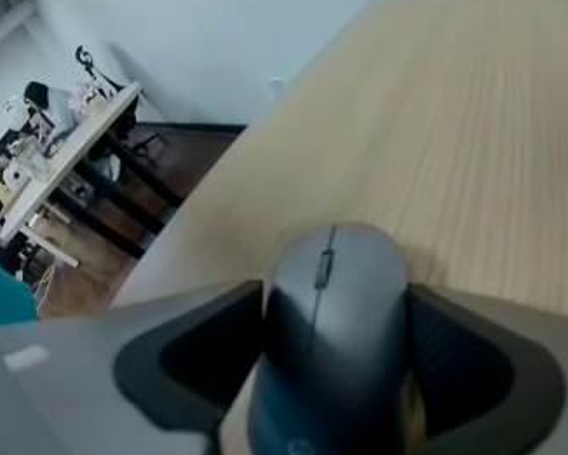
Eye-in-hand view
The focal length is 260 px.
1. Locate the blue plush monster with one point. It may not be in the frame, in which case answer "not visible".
not visible
2. Locate a grey computer mouse with one point. It may not be in the frame, in which case answer "not visible".
[335, 351]
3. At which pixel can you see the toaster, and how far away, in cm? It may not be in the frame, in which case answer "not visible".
not visible
4. I'd like the distance from the camera to the spot at [356, 86]. (Unit: cm) Round it.
Roughly 21 cm.
